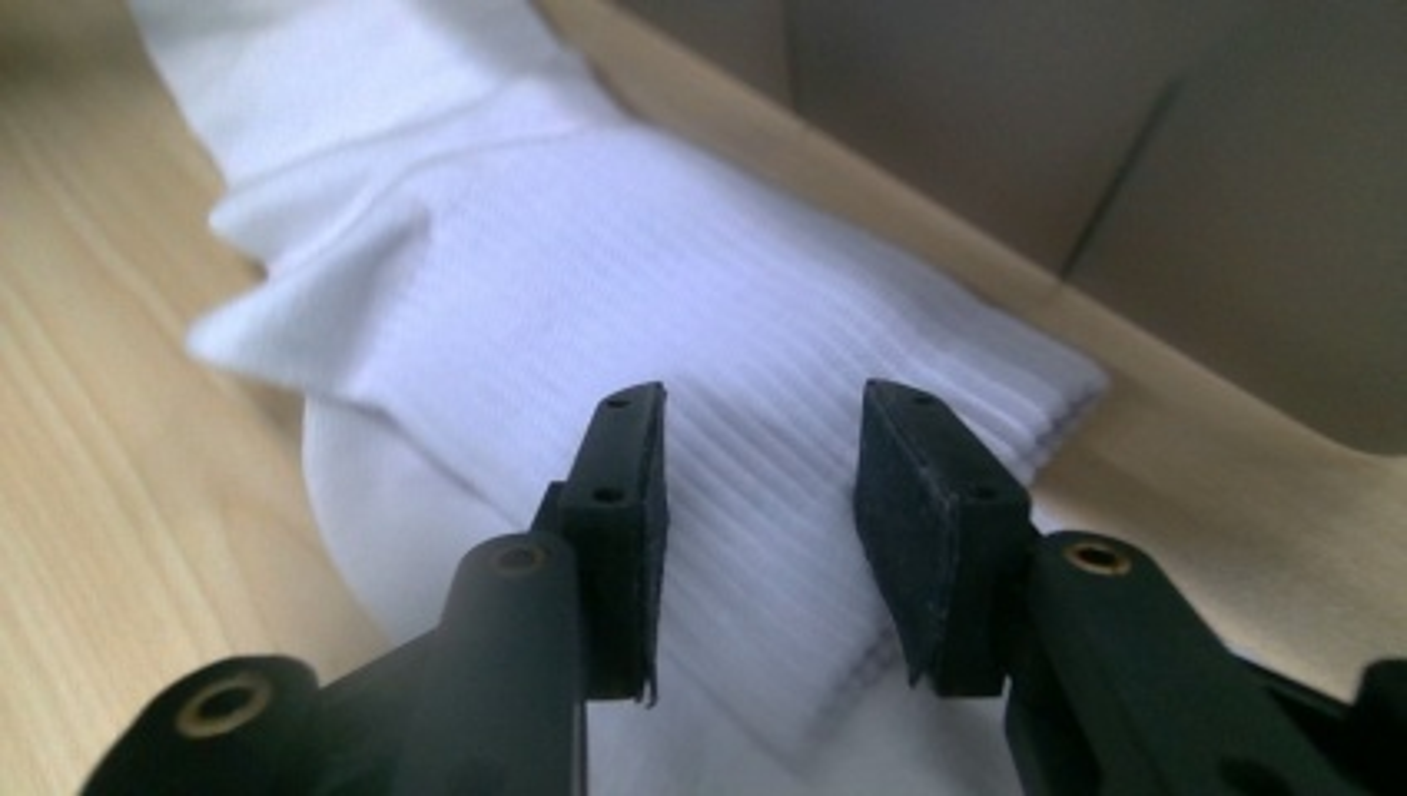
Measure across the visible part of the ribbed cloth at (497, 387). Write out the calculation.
True size ≈ 9.1 cm
Endpoints: (364, 599), (658, 134)
Size in pixels = √((658 - 364)² + (599 - 134)²) = 550 px
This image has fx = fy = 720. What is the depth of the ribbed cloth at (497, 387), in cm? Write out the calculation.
Depth = focal length · true size / size in pixels = 720 · 9.1 / 550 = 11.9 cm
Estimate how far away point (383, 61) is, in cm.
16.4
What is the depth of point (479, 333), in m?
0.117
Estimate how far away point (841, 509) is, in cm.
9.5
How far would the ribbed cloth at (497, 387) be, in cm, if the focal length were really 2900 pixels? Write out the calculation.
Depth = focal length · true size / size in pixels = 2900 · 9.1 / 550 = 48.0 cm
